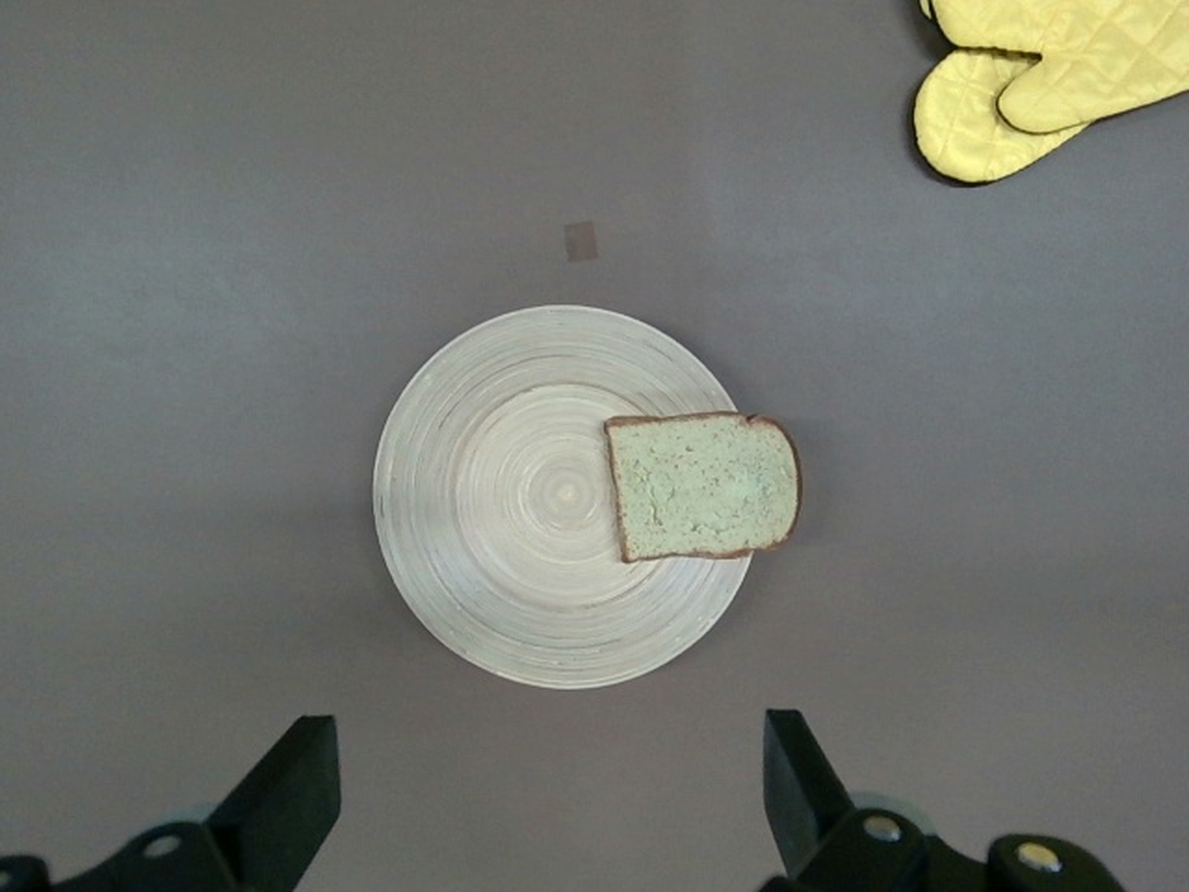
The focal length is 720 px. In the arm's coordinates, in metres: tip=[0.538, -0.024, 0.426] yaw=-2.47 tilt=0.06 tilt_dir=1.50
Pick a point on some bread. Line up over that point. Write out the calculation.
Bread: at (708, 484)
Going straight down, the gripper lands at: (609, 464)
Gap right in the picture ≈ 0.075 m
Gap up in the picture ≈ -0.012 m
Picture right, in the arm's axes = (cos(yaw), sin(yaw)) = (cos(-2.47), sin(-2.47)) = (-0.783, -0.622)
Picture up, in the arm's axes = (-sin(yaw), cos(yaw)) = (0.622, -0.783)
Move = gap right × picture right + gap up × picture up = 0.075 × (-0.783, -0.622) + (-0.012) × (0.622, -0.783) = (-0.066, -0.037) m
Target = tip + move = (0.538, -0.024) + (-0.066, -0.037) = (0.472, -0.061) m
Distance to move = √((-0.066)² + (-0.037)²) = 0.076 m
Lined up before moving (within 0.02 m)? 0.076 ≥ 0.02, so no
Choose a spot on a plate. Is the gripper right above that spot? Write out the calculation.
Plate: at (493, 493)
Going straight down, the gripper lands at: (609, 464)
Gap right in the picture ≈ -0.097 m
Gap up in the picture ≈ -0.025 m
Picture right, in the arm's axes = (cos(yaw), sin(yaw)) = (cos(-2.47), sin(-2.47)) = (-0.783, -0.622)
Picture up, in the arm's axes = (-sin(yaw), cos(yaw)) = (0.622, -0.783)
Move = gap right × picture right + gap up × picture up = -0.097 × (-0.783, -0.622) + (-0.025) × (0.622, -0.783) = (0.060, 0.080) m
Target = tip + move = (0.538, -0.024) + (0.060, 0.080) = (0.598, 0.056) m
Distance to move = √(0.060² + 0.080²) = 0.100 m
Lined up (within 0.02 m)? 0.100 ≥ 0.02, so no
